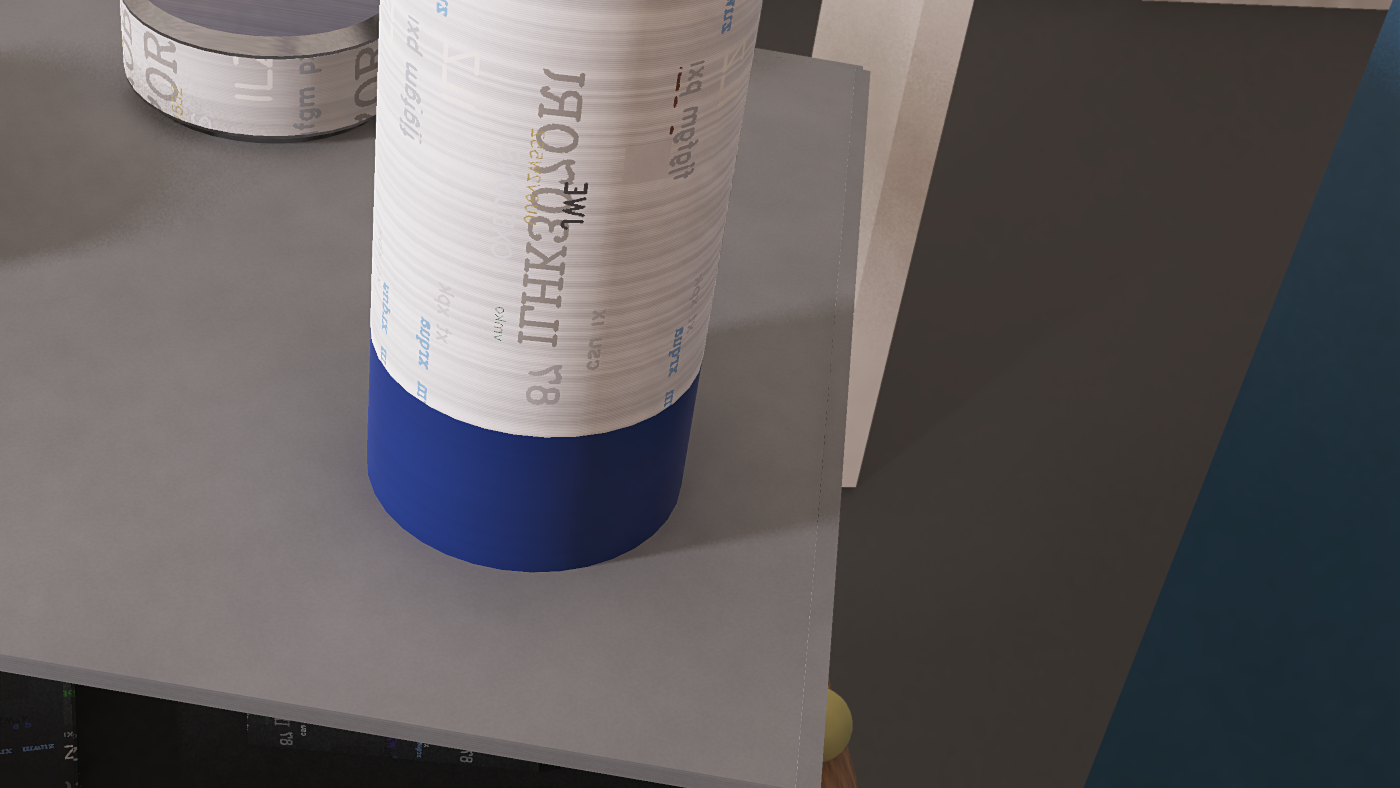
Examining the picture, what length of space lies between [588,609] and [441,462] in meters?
0.05

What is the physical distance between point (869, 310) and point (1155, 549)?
1.603 feet

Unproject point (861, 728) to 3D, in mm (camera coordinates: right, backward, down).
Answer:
(172, -2005, 356)

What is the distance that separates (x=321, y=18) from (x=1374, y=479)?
2.056 feet

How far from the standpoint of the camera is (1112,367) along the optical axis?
2.59 meters

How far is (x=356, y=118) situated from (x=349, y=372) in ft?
0.37

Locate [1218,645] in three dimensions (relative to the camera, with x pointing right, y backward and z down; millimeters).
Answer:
(307, -1114, 149)

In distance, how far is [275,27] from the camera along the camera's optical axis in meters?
0.54

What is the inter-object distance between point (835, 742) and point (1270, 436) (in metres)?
0.31

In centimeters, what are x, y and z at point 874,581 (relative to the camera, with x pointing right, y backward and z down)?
(20.3, -218.8, 21.8)

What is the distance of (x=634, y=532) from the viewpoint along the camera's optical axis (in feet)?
1.42

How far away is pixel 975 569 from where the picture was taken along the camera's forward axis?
2227 millimetres

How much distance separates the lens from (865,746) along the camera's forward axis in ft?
6.51

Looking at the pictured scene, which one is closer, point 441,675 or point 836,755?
point 441,675

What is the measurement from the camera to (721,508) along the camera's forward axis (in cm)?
45.2

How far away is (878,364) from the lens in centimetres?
219.3

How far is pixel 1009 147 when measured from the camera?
3036 mm

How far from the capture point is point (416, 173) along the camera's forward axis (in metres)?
0.37

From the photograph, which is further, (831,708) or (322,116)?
(831,708)

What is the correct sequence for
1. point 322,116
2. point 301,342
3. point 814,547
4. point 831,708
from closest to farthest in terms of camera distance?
1. point 814,547
2. point 301,342
3. point 322,116
4. point 831,708

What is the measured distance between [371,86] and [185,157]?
58mm

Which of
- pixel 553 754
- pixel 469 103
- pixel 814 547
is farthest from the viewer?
pixel 814 547

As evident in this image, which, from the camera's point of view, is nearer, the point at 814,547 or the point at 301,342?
the point at 814,547
